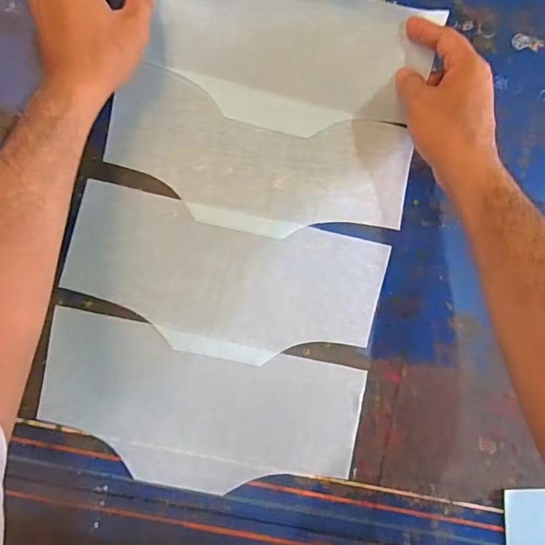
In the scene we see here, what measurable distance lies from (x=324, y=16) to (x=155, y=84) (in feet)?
0.558

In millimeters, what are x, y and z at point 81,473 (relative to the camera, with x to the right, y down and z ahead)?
(-168, 177, 415)

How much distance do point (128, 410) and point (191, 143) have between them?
0.825 feet

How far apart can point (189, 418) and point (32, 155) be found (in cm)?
25.3

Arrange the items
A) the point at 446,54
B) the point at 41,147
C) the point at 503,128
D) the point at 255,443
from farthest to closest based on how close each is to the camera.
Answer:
the point at 503,128 > the point at 255,443 > the point at 446,54 > the point at 41,147

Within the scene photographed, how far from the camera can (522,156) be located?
466 millimetres

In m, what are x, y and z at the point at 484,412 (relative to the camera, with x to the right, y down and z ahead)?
(0.206, 0.135, 0.455)

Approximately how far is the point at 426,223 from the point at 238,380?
236 mm

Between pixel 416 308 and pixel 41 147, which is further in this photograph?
pixel 416 308

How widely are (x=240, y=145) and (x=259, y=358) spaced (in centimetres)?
20.2

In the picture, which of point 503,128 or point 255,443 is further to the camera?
point 503,128

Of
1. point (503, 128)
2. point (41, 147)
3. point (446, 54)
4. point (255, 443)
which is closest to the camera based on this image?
point (41, 147)

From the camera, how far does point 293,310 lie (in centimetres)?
44.4

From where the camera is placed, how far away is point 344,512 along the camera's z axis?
436 millimetres

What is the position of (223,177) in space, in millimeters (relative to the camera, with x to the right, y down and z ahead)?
(-46, -90, 443)

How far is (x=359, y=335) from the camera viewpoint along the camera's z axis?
0.446m

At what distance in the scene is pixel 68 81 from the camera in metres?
0.363

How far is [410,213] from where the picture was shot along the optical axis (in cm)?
45.9

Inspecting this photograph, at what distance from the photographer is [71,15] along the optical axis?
362 millimetres

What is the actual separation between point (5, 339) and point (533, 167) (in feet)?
1.581

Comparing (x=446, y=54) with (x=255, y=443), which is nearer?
(x=446, y=54)

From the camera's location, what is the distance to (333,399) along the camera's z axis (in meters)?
0.440

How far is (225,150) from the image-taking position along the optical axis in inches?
17.56
